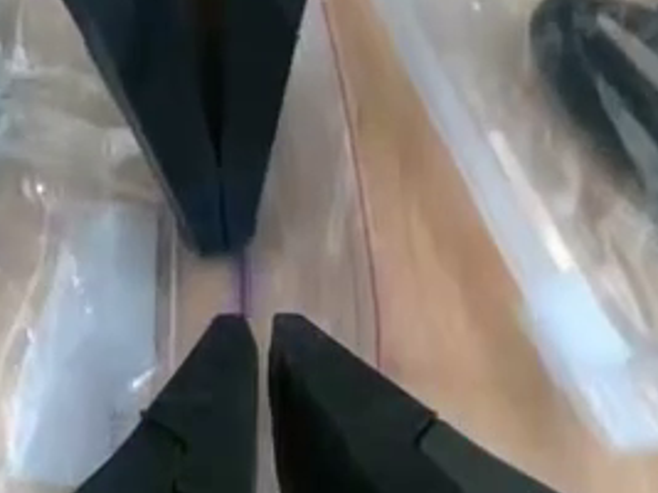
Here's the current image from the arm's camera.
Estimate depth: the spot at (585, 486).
Looking through the camera, the spot at (585, 486) is about 12.1cm away.
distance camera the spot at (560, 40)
The camera sees the spot at (560, 40) at a depth of 14.7cm.
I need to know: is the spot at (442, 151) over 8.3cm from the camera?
Yes.
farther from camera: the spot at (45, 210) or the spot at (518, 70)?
Depth comparison of the spot at (45, 210) and the spot at (518, 70): the farther is the spot at (518, 70).
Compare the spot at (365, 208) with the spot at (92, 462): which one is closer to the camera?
Between the spot at (365, 208) and the spot at (92, 462), the lens is nearest to the spot at (92, 462).
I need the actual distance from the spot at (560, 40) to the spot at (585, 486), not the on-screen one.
In the real scene, the spot at (560, 40) and the spot at (585, 486) are separated by 7.5cm, point to point.
